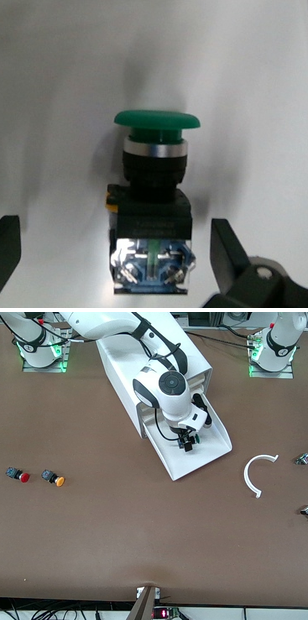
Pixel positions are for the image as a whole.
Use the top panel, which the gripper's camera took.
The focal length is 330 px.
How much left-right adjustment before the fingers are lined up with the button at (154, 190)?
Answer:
Right by 1.7 cm
